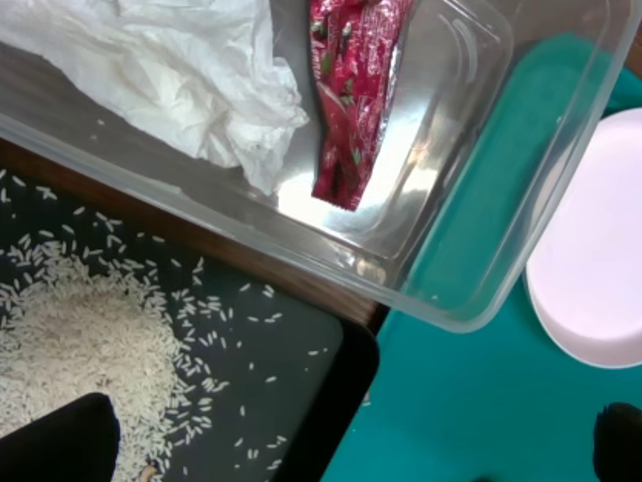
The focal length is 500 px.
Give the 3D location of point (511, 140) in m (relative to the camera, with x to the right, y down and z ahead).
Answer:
(0.115, -0.060, 0.291)

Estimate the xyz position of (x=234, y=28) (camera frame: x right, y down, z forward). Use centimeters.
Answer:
(-4.2, -10.6, 25.5)

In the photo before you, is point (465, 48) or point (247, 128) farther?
point (465, 48)

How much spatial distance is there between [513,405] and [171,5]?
339 millimetres

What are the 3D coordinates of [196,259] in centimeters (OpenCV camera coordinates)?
(-7.1, 1.1, 29.4)

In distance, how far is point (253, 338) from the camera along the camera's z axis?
0.31 metres

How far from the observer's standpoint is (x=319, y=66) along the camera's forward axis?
0.27 meters

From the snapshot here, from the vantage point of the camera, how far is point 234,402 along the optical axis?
0.31 metres

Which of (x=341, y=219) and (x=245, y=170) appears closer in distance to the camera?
(x=245, y=170)

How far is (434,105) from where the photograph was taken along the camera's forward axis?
1.005ft

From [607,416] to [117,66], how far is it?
9.37 inches

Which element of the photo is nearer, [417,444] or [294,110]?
[294,110]

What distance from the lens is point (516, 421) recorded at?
0.36 meters

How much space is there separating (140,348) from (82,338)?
0.03 meters

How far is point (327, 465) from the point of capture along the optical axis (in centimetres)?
33.1

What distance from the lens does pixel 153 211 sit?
286 millimetres

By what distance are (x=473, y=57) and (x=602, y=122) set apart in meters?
0.10

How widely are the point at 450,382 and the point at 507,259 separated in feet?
0.49

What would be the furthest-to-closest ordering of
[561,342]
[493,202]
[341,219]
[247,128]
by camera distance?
[561,342], [341,219], [493,202], [247,128]

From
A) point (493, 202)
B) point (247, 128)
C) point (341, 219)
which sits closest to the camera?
point (247, 128)

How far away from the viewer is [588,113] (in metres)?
0.22

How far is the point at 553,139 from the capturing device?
0.23 meters

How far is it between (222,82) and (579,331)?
0.974 ft
